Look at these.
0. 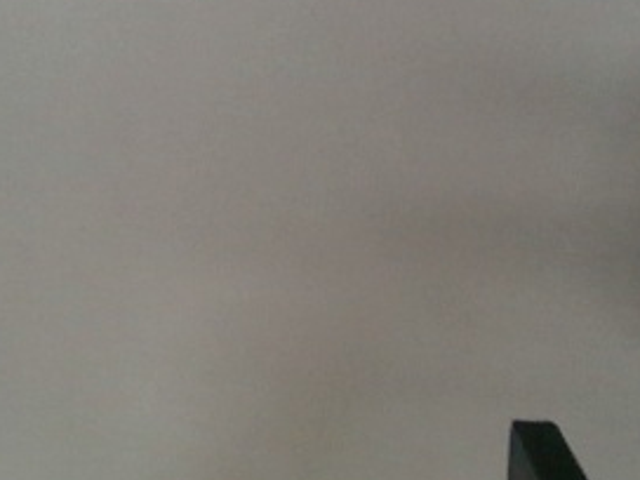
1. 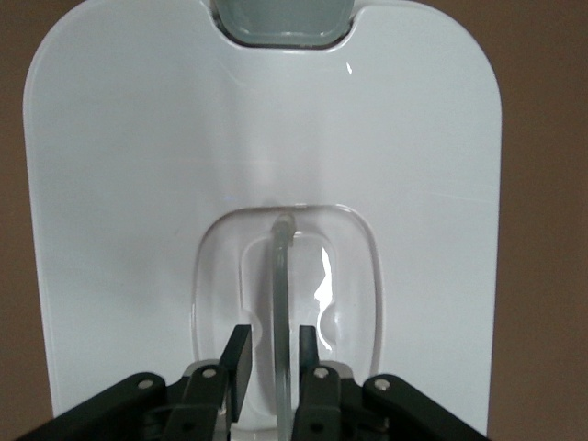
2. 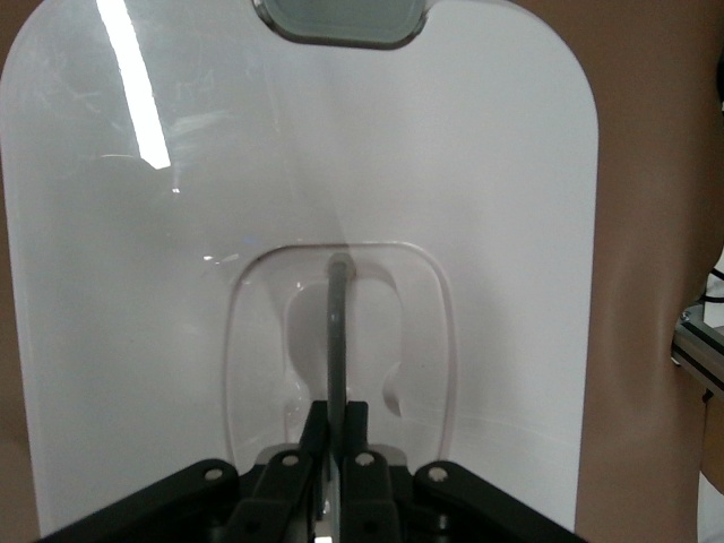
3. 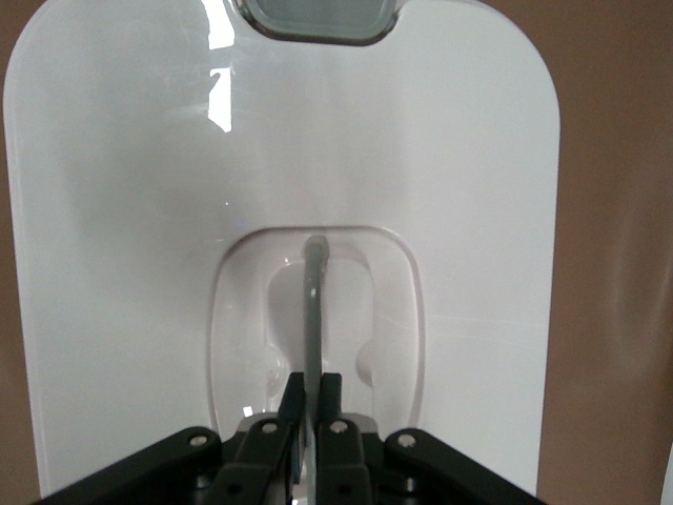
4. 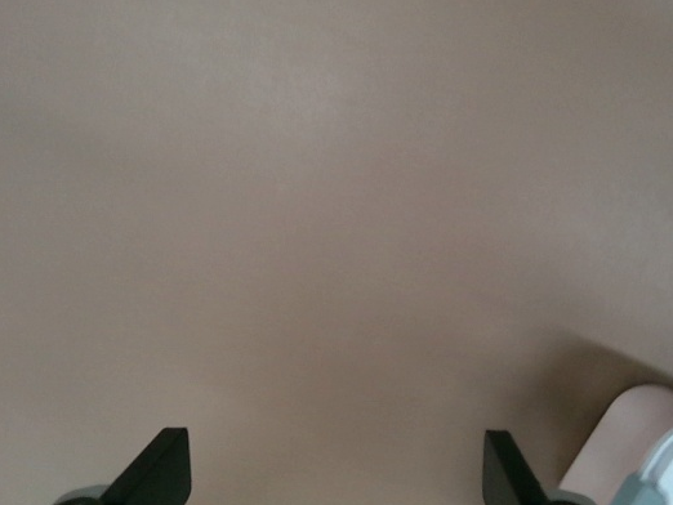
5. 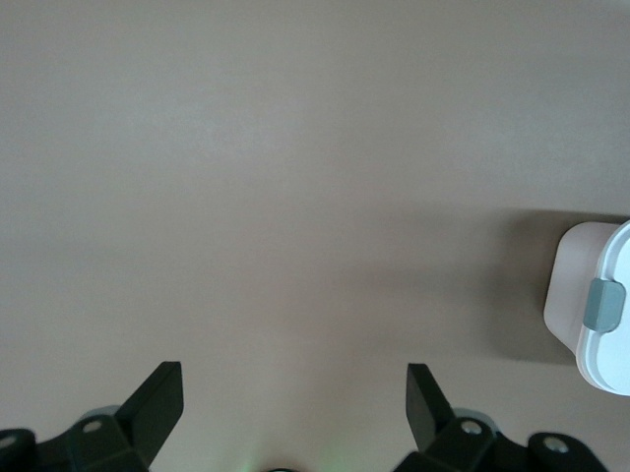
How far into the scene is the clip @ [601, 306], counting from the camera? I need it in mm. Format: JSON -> {"value_mm": 466}
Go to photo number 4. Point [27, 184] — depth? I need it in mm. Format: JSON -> {"value_mm": 598}
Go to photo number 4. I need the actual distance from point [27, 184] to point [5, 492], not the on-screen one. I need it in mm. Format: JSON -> {"value_mm": 413}
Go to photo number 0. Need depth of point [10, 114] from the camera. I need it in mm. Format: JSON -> {"value_mm": 627}
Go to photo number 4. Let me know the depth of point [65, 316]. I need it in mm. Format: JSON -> {"value_mm": 622}
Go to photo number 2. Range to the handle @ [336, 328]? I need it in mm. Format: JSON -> {"value_mm": 157}
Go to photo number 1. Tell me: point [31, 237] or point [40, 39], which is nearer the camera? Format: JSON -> {"value": "point [40, 39]"}
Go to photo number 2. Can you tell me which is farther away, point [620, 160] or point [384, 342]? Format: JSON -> {"value": "point [620, 160]"}
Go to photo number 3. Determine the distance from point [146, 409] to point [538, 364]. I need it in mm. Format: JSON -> {"value_mm": 180}
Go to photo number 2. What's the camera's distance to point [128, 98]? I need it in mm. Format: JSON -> {"value_mm": 151}
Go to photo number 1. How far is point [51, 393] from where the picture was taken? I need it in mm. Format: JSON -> {"value_mm": 167}
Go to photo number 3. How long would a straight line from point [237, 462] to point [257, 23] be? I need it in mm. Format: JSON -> {"value_mm": 147}
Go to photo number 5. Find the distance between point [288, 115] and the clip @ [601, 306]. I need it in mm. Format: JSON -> {"value_mm": 495}
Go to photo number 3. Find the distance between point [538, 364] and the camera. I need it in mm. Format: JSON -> {"value_mm": 196}
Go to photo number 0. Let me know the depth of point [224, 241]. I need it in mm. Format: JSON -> {"value_mm": 658}
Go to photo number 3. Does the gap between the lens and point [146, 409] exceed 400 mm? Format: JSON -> {"value": false}
